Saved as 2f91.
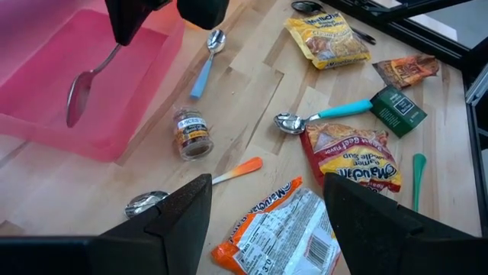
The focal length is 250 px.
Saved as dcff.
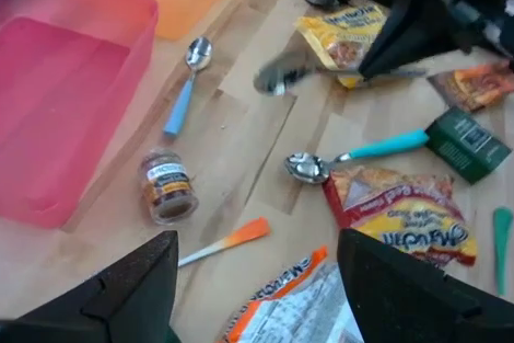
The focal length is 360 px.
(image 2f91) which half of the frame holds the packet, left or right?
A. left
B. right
B
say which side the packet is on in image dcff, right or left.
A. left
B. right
B
